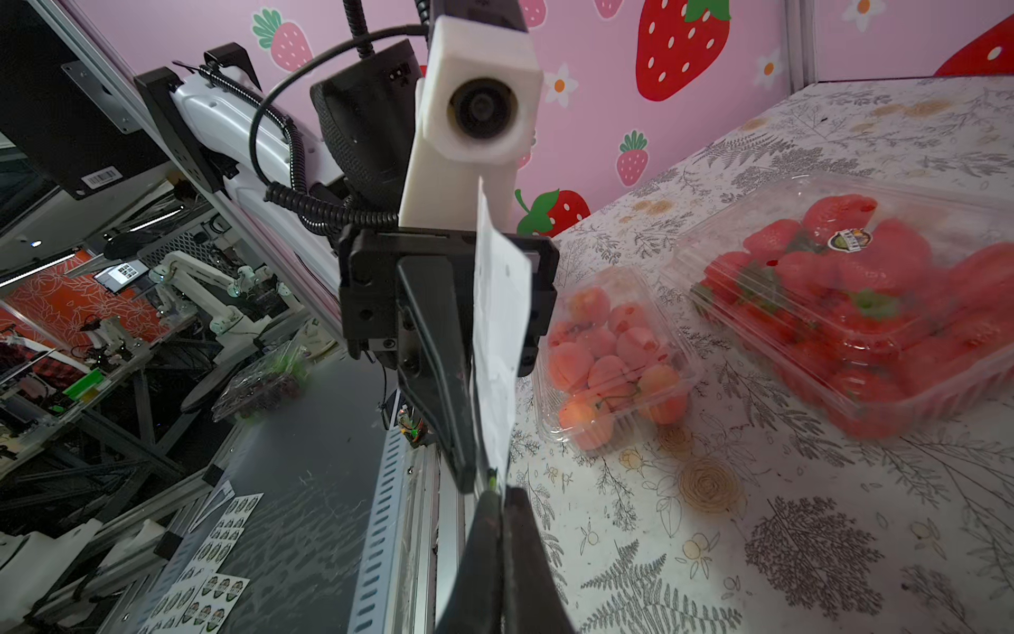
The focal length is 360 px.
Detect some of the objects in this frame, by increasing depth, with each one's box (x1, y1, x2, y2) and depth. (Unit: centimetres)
- red strawberry: [802, 194, 877, 246], 28.7 cm
- red strawberry: [743, 219, 800, 264], 30.9 cm
- clear plastic grape container: [212, 340, 309, 421], 70.7 cm
- red strawberry: [617, 130, 649, 187], 71.9 cm

